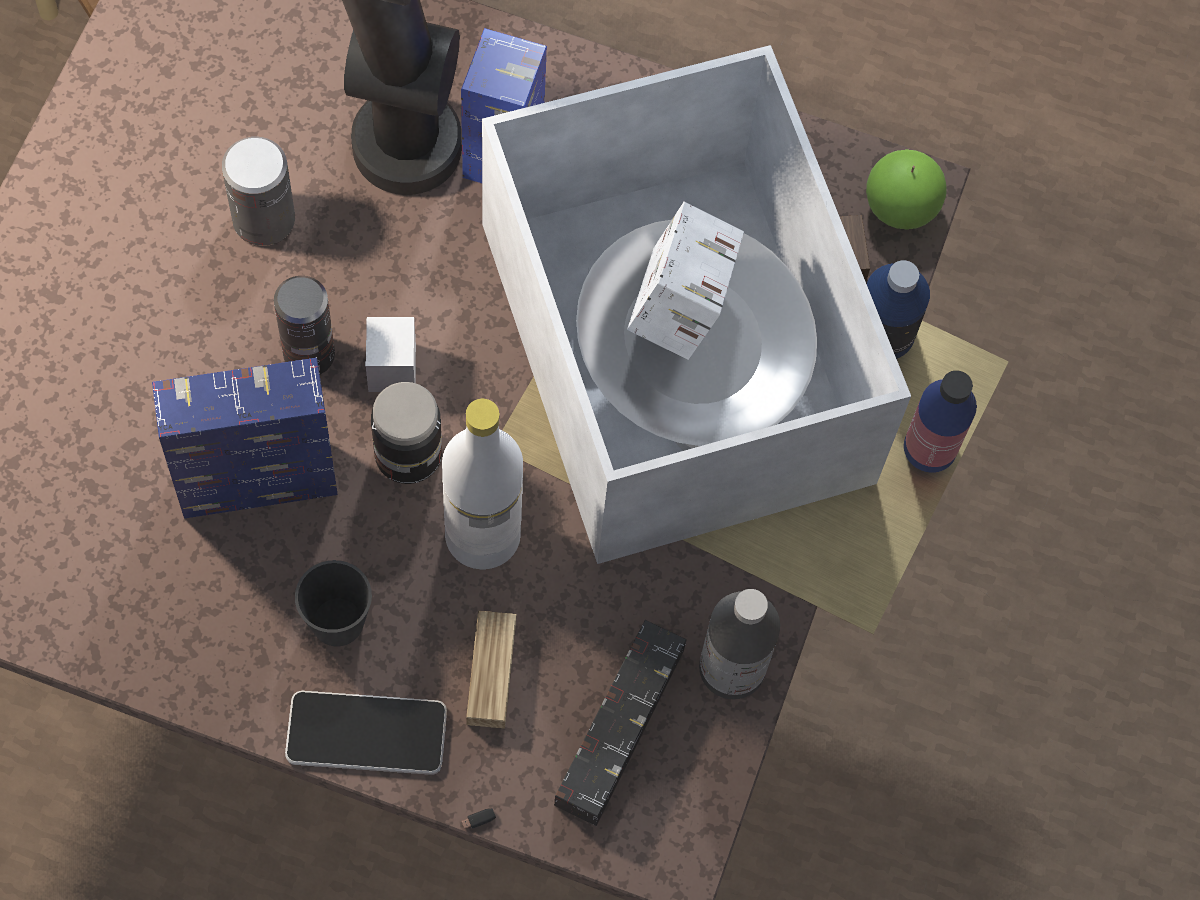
[request] Looking at this photo, what's the depth of the point at [599, 553]? (Unit: metres)
[reply] 2.44 meters
[request] Where along the depth axis is the bottle at [482, 490], counting from the camera? (Unit: metres)
[reply] 2.28 meters
[request] Depth to the cup at [334, 601], please. (Unit: metres)
[reply] 2.44 meters
